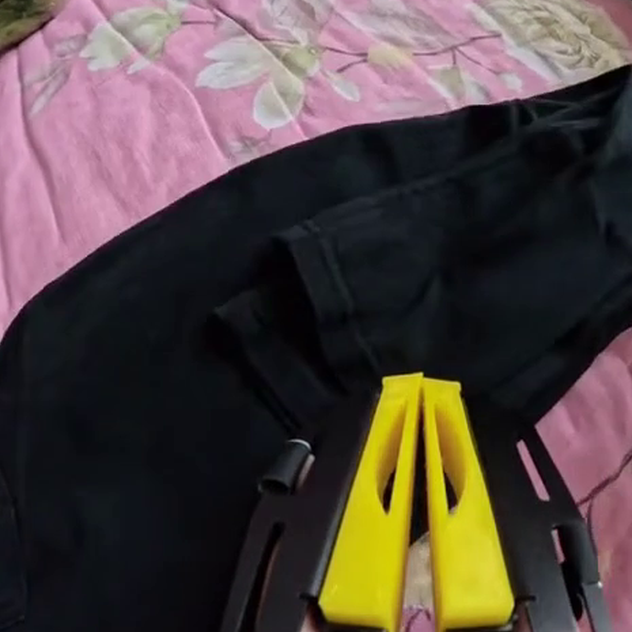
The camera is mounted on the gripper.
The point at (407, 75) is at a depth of 9.1 in.
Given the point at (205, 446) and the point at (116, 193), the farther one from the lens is the point at (116, 193).
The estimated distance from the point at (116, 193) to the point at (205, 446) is 5.8 in.
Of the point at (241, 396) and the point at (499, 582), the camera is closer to the point at (499, 582).
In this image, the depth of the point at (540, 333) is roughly 6.6 in.
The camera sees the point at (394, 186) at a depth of 7.5 in.
